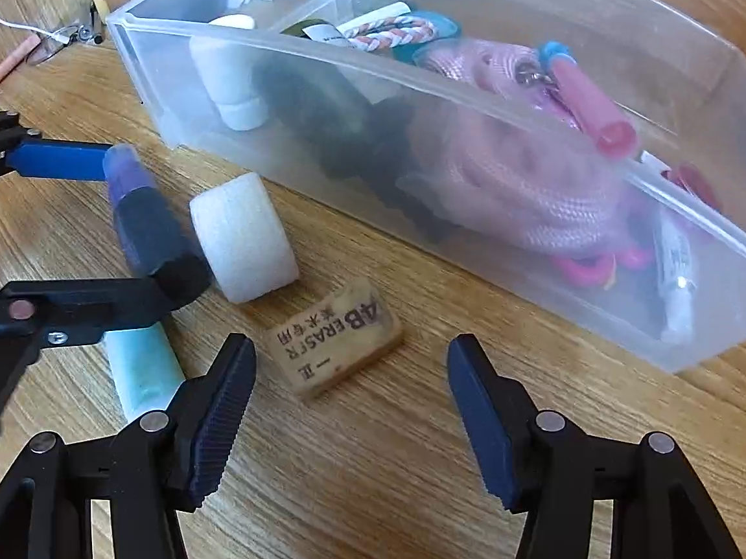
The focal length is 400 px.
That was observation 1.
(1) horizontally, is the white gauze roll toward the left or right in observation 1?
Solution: left
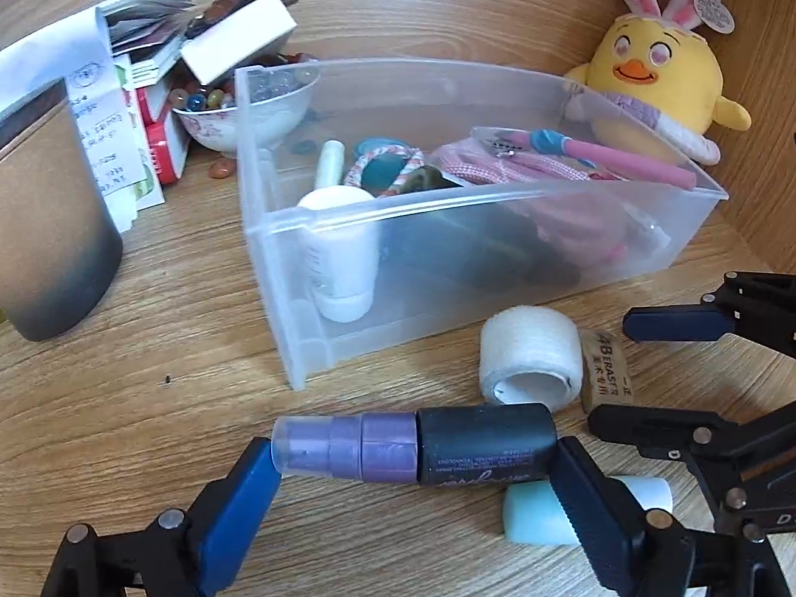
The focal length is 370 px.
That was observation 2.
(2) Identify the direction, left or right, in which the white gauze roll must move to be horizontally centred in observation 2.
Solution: left
